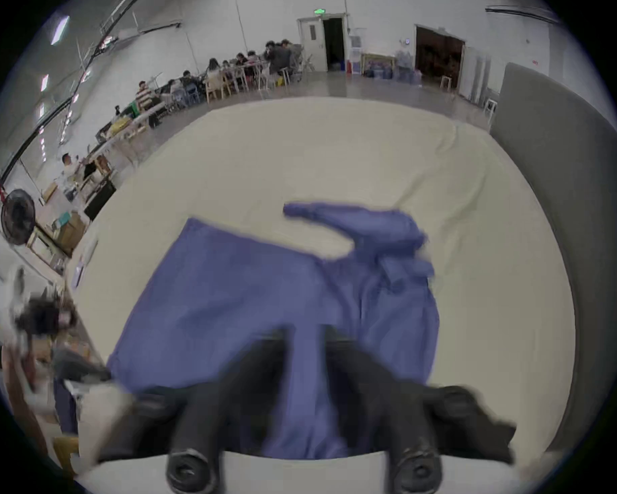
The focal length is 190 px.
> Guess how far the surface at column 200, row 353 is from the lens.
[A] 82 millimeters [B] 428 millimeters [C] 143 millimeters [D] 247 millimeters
[D]
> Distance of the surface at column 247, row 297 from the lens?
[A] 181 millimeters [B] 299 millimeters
[B]
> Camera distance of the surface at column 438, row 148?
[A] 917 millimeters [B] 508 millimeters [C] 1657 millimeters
[B]
